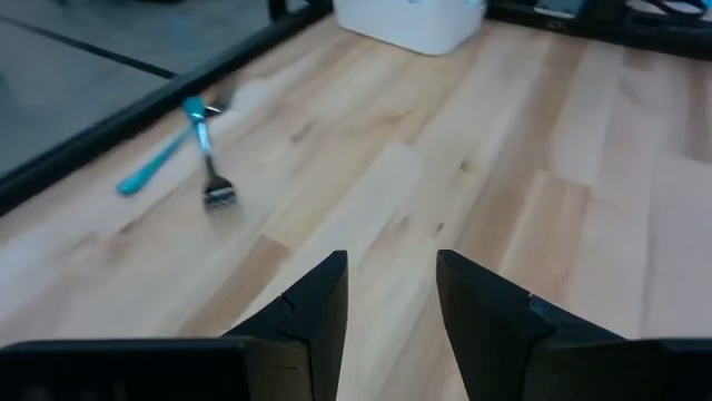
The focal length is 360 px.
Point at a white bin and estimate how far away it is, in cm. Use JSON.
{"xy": [426, 26], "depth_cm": 43.0}
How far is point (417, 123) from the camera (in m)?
0.37
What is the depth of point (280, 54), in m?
0.47
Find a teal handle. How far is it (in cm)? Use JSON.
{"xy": [135, 183], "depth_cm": 31.3}
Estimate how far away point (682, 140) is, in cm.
34.0
